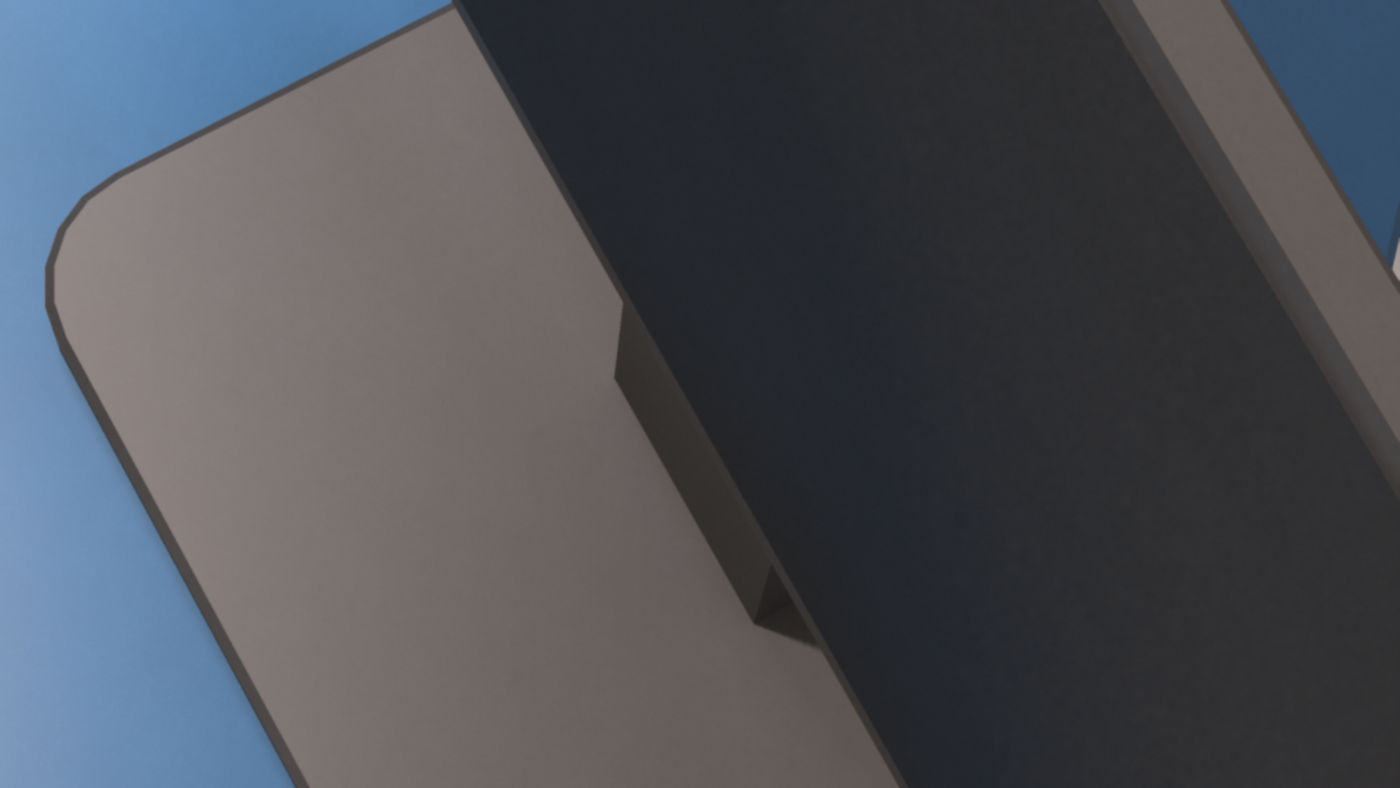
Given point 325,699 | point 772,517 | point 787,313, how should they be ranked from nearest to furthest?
1. point 787,313
2. point 772,517
3. point 325,699

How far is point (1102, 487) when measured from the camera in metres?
0.539

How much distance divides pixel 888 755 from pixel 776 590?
107 mm

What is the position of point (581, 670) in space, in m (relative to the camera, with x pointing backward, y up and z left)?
(-0.883, -0.052, 0.022)

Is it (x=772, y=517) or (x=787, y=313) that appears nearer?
(x=787, y=313)

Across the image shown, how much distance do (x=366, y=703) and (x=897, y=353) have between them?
295mm

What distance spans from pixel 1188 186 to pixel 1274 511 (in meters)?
0.044

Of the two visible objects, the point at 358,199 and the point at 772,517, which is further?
the point at 358,199

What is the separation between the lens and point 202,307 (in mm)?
897

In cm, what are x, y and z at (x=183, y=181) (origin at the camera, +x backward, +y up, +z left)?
(-90.3, 4.1, 10.0)

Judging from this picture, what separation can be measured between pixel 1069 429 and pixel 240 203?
389 mm

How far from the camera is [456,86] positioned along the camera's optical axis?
2.989ft

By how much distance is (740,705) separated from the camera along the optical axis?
88.3cm

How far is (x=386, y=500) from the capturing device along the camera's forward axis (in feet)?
2.918

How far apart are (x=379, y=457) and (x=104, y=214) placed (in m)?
0.072

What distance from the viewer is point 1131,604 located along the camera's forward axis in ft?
1.815

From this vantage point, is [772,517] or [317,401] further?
[317,401]

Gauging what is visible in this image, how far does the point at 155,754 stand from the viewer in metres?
0.885

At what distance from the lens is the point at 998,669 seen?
644 millimetres

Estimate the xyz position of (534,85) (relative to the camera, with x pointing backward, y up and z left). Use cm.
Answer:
(-75.9, 5.0, 2.7)

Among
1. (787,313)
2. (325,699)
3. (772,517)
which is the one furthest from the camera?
(325,699)

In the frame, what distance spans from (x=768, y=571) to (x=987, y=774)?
0.521 ft

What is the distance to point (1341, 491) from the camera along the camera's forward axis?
1.481 feet
